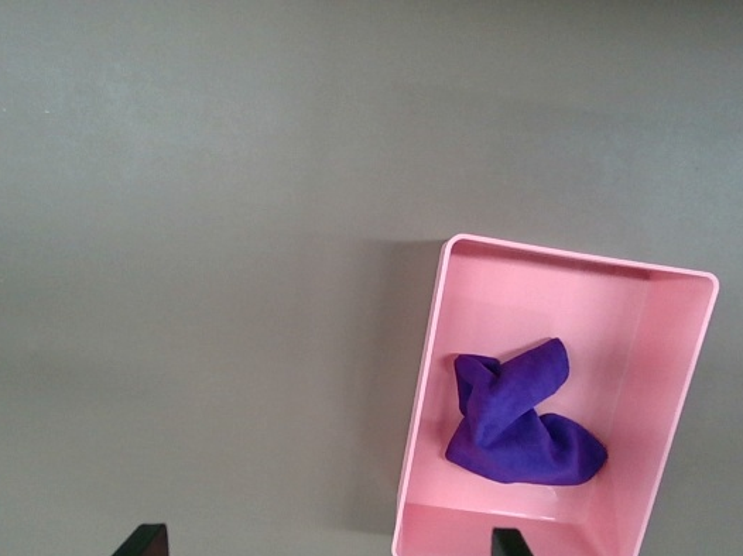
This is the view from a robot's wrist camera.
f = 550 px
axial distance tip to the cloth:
39cm
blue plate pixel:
No blue plate in view
